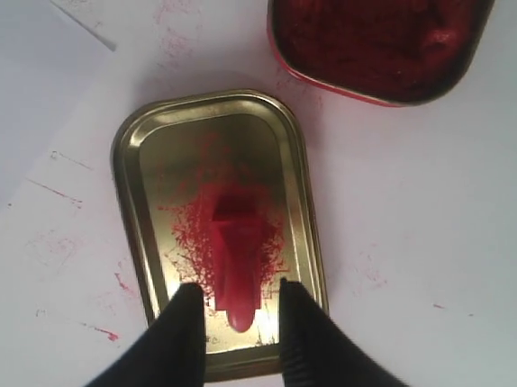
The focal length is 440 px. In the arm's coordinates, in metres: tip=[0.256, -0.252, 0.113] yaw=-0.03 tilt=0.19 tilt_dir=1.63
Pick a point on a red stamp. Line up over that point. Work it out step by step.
Red stamp: pixel (238, 260)
Going straight down, the gripper lands at: (241, 245)
Offset right in the picture ≈ -0.001 m
Offset up in the picture ≈ -0.005 m
Picture right, in the arm's axes = (cos(yaw), sin(yaw)) = (cos(-0.03), sin(-0.03)) = (1.000, -0.030)
Picture up, in the arm's axes = (-sin(yaw), cos(yaw)) = (0.030, 1.000)
Move = offset right × picture right + offset up × picture up = -0.001 × (1.000, -0.030) + (-0.005) × (0.030, 1.000) = (-0.001, -0.005) m
Goal = tip + move = (0.256, -0.252) + (-0.001, -0.005) = (0.255, -0.257) m
Length of the move = √((-0.001)² + (-0.005)²) = 0.005 m
Lined up before the move (within 0.02 m)? 0.005 < 0.02, so yes
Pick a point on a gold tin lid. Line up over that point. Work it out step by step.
Gold tin lid: pixel (128, 180)
Going straight down, the gripper lands at: (241, 245)
Offset right in the picture ≈ -0.051 m
Offset up in the picture ≈ 0.023 m
Picture right, in the arm's axes = (cos(yaw), sin(yaw)) = (cos(-0.03), sin(-0.03)) = (1.000, -0.030)
Picture up, in the arm's axes = (-sin(yaw), cos(yaw)) = (0.030, 1.000)
Move = offset right × picture right + offset up × picture up = -0.051 × (1.000, -0.030) + 0.023 × (0.030, 1.000) = (-0.050, 0.025) m
Goal = tip + move = (0.256, -0.252) + (-0.050, 0.025) = (0.206, -0.227) m
Length of the move = √((-0.050)² + 0.025²) = 0.056 m
Lined up before the move (within 0.02 m)? 0.056 ≥ 0.02, so no
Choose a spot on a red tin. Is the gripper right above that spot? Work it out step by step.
Red tin: pixel (371, 44)
Going straight down, the gripper lands at: (241, 245)
Offset right in the picture ≈ 0.054 m
Offset up in the picture ≈ 0.082 m
Picture right, in the arm's axes = (cos(yaw), sin(yaw)) = (cos(-0.03), sin(-0.03)) = (1.000, -0.030)
Picture up, in the arm's axes = (-sin(yaw), cos(yaw)) = (0.030, 1.000)
Move = offset right × picture right + offset up × picture up = 0.054 × (1.000, -0.030) + 0.082 × (0.030, 1.000) = (0.056, 0.080) m
Goal = tip + move = (0.256, -0.252) + (0.056, 0.080) = (0.312, -0.172) m
Length of the move = √(0.056² + 0.080²) = 0.098 m
Lined up (within 0.02 m)? 0.098 ≥ 0.02, so no
